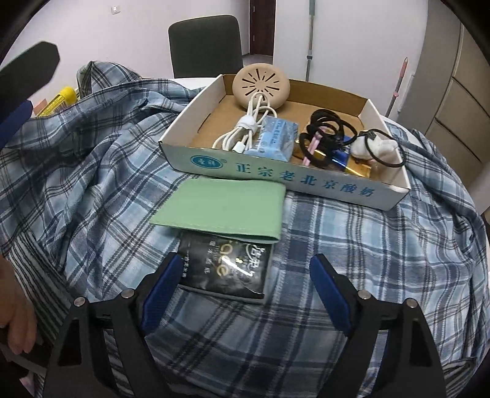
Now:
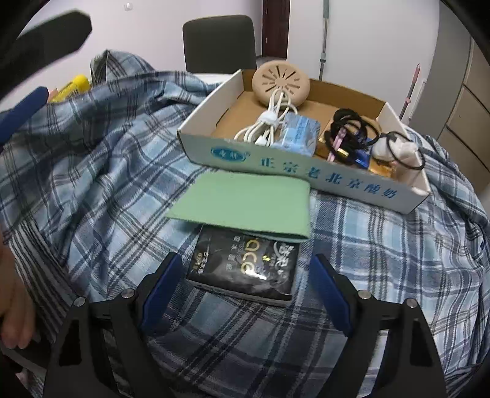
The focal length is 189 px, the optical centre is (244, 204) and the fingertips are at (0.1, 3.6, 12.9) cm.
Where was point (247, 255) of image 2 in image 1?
[222, 258]
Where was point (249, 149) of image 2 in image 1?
[225, 156]
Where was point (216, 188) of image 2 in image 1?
[197, 194]
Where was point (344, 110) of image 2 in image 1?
[322, 111]
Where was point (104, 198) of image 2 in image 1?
[95, 208]
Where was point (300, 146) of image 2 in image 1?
[275, 151]
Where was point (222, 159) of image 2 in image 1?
[201, 167]
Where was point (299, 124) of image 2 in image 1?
[275, 128]
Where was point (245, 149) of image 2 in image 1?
[222, 157]
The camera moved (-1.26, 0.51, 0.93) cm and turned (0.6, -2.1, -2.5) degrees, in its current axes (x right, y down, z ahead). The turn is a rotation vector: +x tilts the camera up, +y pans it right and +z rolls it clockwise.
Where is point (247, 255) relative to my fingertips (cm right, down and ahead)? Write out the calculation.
Same point in image 1: (222, 258)
Lens distortion: too large to triangulate
Depth by eye ≈ 10.5 cm
Right of the camera = (x - centre x) · depth / focal length = (247 - 244) · 10.5 / 189 = 0.2 cm
Down from the camera = (y - centre y) · depth / focal length = (255 - 204) · 10.5 / 189 = 2.8 cm
Offset = (right, down, depth) - fingertips = (0.2, 2.8, 10.5) - (0.1, 3.6, 12.9) = (0.1, -0.8, -2.4) cm
If I closed now, would that point be between the fingertips? maybe
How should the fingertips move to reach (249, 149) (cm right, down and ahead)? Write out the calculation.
Same point in image 1: (225, 156)
Lens distortion: small
Without the rotation = (225, 156) rotated by (-0.6, 2.1, 2.5) degrees = (234, 158)
Parallax in x = 234 - 249 = -15 px
Pixels from centre = 234 - 244 = -10 px
Depth = (focal length · move right - pixels from centre · move ahead) / parallax = (189 · (-1.26) - (-10) · 0.93) / (-15) = (-238.14 - (-9.3)) / (-15) = -228.84 / (-15) = 15.3 cm
Right of the camera ≈ 0.5 cm
Down from the camera ≈ -4.6 cm
Offset = (right, down, depth) - fingertips = (0.5, -4.6, 15.3) - (0.1, 3.6, 12.9) = (0.4, -8.2, 2.4) cm
If I closed now, would that point be between the fingertips? no
